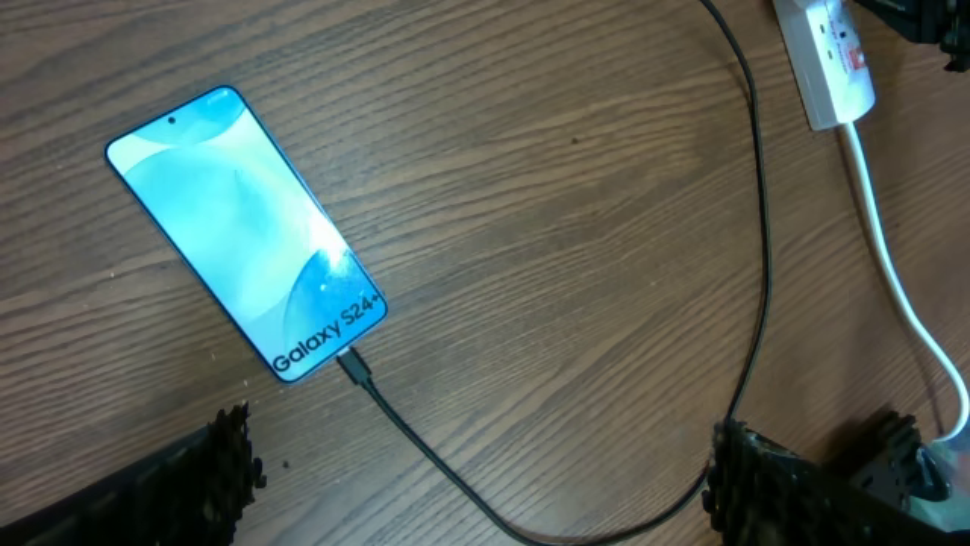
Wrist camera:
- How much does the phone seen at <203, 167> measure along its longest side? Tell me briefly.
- The object referred to as the phone seen at <203, 167> is roughly 15.7 cm long.
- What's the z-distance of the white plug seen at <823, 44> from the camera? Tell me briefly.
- The range from the camera to the white plug seen at <823, 44> is 40.9 cm.
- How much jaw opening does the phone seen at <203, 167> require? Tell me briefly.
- The physical width of the phone seen at <203, 167> comes out to 7.5 cm.
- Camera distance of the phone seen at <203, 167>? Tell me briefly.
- The distance from the camera to the phone seen at <203, 167> is 26.3 cm.
